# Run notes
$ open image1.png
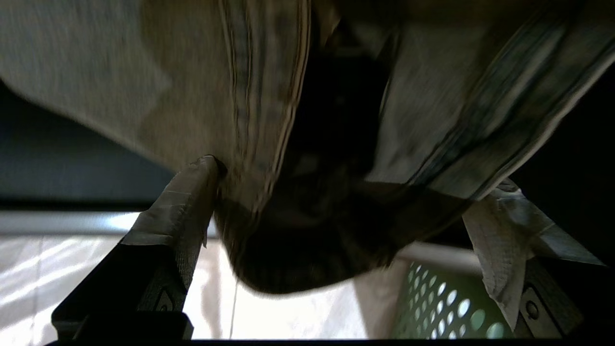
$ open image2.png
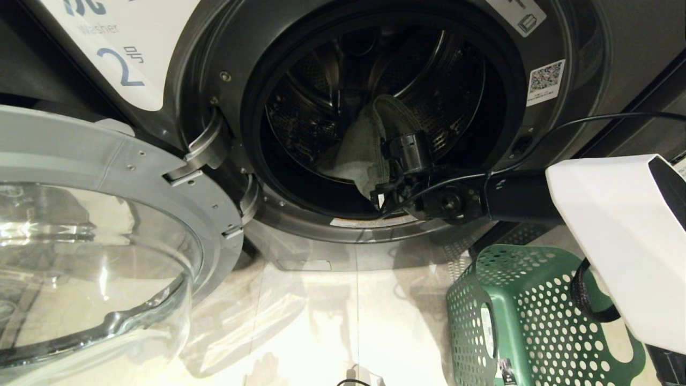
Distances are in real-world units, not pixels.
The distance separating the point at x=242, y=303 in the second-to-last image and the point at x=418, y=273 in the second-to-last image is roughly 30 cm.
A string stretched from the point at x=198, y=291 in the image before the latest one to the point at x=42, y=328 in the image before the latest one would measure 27 cm.
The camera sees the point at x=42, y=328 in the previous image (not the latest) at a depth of 53 cm.
